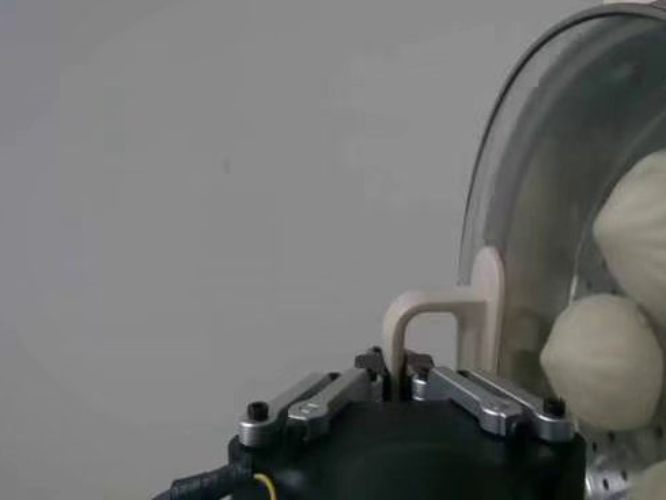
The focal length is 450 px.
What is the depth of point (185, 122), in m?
0.485
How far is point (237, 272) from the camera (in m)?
0.500
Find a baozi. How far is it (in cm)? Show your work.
Position in the image: (601, 358)
Edge pixels: (574, 302), (636, 426)
Apparent size = √((636 - 574)² + (426 - 302)²) = 139 px
Actual size ≈ 7.8 cm
Distance from the camera = focal length × actual size / apparent size = 450 × 7.8 / 139 = 25.3 cm
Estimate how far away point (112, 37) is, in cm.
47.6
